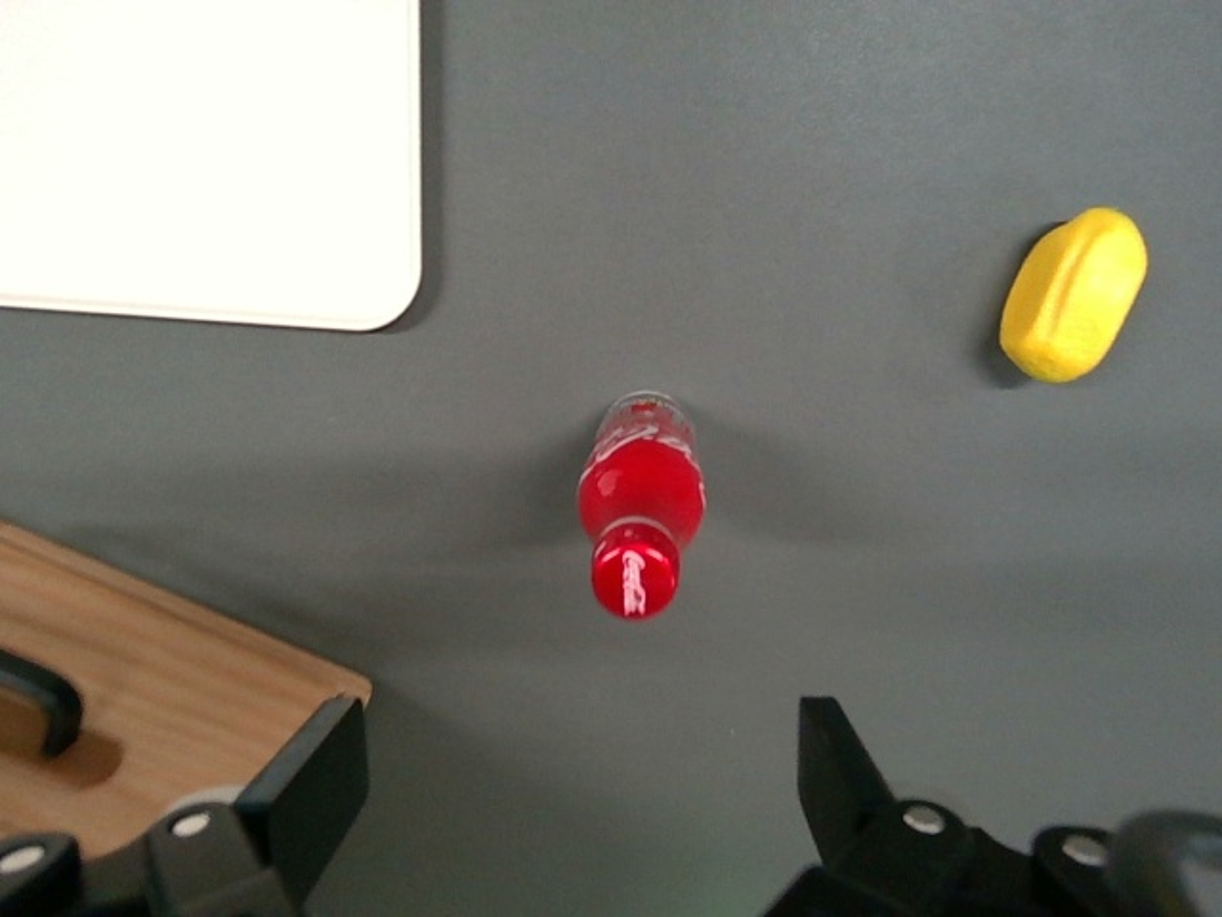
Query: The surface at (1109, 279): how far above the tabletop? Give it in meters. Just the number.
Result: 0.046
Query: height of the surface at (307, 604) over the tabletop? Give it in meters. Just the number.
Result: 0.000
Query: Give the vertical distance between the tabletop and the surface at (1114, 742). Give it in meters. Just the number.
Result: 0.000
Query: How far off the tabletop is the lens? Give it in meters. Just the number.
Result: 0.389
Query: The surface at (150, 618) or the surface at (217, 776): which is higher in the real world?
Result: surface at (217, 776)
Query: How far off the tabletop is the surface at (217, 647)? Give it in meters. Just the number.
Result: 0.028
